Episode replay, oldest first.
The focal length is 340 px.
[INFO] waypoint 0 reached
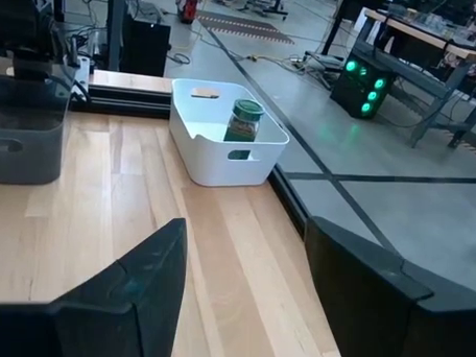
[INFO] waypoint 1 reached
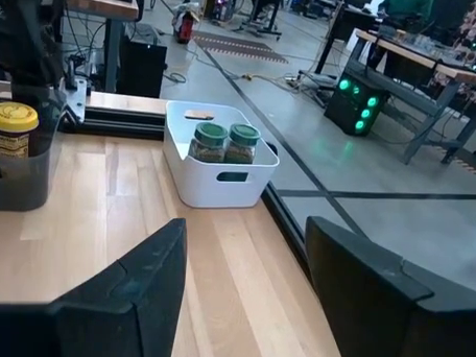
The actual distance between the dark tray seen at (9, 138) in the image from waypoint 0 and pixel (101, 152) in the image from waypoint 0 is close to 0.15 metres.
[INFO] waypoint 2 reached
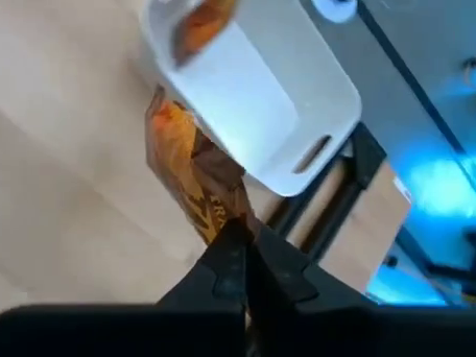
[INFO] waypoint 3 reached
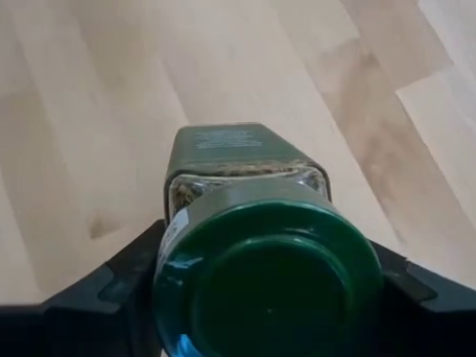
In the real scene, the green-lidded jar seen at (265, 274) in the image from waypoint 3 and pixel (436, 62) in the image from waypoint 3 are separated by 0.25 metres, point to point.
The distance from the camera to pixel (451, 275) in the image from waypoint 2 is 1.83 metres.
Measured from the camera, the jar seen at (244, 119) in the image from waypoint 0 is 0.46 metres away.
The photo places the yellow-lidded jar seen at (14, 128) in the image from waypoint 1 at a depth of 0.34 metres.
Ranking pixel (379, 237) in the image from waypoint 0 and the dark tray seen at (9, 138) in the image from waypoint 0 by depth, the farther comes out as pixel (379, 237) in the image from waypoint 0.
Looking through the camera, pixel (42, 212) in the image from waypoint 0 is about 0.37 metres away.
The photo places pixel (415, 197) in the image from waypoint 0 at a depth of 2.49 metres.
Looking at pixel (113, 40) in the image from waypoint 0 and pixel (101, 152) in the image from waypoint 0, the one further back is pixel (113, 40) in the image from waypoint 0.
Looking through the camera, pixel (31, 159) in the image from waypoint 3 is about 0.24 metres away.
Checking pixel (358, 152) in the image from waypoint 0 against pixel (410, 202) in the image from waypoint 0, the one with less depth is pixel (410, 202) in the image from waypoint 0.
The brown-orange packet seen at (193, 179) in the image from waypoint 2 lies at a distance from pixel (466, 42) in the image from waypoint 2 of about 2.62 metres.
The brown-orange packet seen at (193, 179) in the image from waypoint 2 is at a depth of 0.12 metres.
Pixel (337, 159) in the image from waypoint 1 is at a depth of 2.95 metres.
